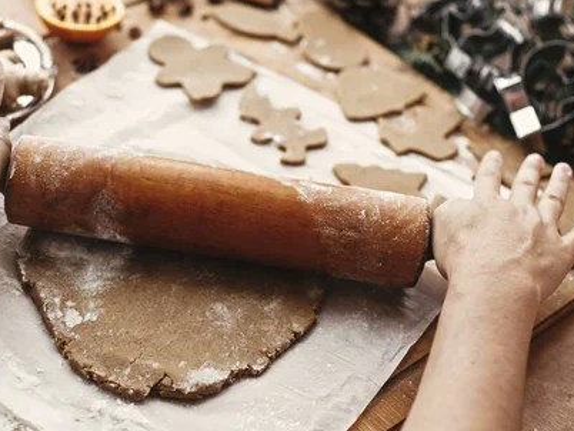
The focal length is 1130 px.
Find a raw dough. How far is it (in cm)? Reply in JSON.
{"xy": [164, 314], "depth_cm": 70.8}
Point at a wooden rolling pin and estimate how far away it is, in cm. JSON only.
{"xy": [216, 211], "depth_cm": 71.5}
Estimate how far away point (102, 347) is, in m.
0.687
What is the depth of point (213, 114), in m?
0.846
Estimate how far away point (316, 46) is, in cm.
91.6
